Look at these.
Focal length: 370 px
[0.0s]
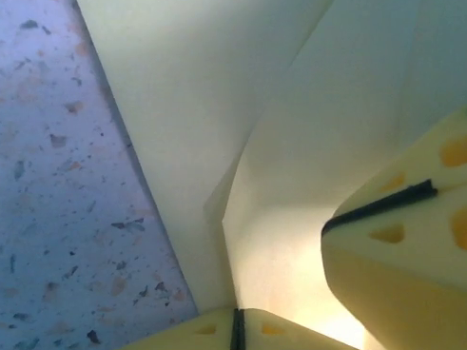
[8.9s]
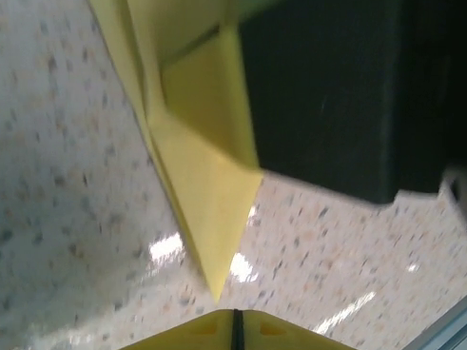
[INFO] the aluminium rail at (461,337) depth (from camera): 0.228 m
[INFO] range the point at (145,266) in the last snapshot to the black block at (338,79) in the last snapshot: 0.082 m
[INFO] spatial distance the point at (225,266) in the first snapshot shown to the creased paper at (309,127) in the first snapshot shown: 0.041 m
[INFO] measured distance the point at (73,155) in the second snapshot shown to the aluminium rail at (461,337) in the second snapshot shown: 0.251 m
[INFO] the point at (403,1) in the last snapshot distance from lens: 0.072 m
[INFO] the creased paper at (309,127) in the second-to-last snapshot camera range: 0.094 m
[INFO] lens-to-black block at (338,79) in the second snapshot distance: 0.079 m
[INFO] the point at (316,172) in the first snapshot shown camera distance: 0.097 m
